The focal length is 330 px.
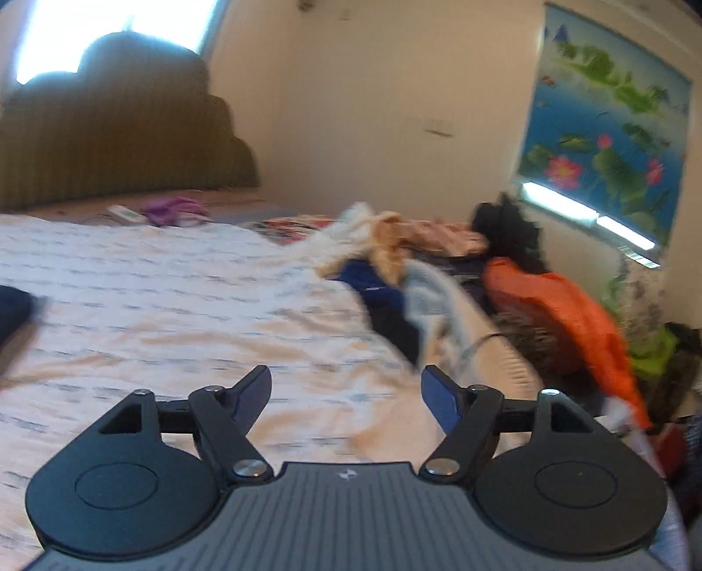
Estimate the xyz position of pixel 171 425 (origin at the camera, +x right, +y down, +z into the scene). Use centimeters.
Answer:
(-4.8, 3.5, 7.4)

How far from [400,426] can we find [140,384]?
311mm

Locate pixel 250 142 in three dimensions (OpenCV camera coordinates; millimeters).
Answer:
(-671, -1034, 1992)

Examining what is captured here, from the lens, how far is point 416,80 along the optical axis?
1736 millimetres

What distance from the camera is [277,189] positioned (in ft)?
7.334

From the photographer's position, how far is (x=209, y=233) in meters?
0.847

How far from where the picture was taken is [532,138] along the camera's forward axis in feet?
5.212

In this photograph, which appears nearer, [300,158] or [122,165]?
[122,165]

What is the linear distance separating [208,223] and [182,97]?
34.21 inches

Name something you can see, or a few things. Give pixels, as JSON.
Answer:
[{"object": "folded grey-and-navy knitted garment", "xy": [13, 308]}, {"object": "lotus-print blind", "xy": [610, 119]}]

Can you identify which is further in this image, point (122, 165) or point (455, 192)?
point (455, 192)

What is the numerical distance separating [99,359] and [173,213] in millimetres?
815

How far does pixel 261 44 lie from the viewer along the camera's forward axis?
165.5cm

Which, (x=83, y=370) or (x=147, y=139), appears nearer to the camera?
(x=83, y=370)

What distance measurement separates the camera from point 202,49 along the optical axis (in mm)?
1287

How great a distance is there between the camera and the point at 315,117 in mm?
2008

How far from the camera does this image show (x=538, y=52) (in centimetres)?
138.4

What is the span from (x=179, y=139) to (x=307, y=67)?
3.716ft
